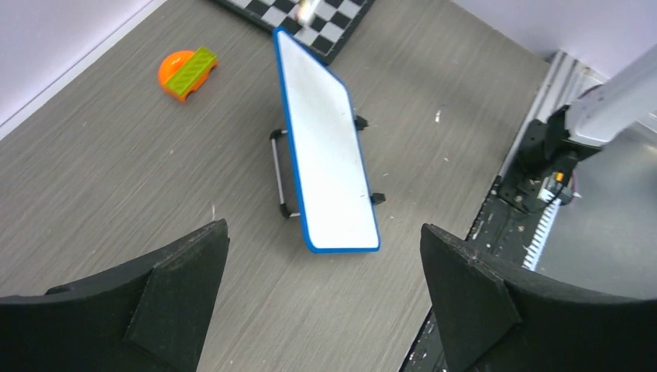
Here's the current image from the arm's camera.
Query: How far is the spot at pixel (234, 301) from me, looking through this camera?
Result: 496 millimeters
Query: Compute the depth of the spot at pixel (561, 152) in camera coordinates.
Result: 525 millimeters
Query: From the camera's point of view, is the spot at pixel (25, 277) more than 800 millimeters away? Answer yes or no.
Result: no
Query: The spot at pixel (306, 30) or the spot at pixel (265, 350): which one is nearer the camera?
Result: the spot at pixel (265, 350)
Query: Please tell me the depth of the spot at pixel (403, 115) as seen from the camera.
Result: 637 millimeters
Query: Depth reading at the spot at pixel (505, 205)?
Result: 613 millimeters
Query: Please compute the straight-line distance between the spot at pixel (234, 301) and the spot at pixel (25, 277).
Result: 290 millimeters
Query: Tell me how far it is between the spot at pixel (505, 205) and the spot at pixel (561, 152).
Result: 132 millimeters
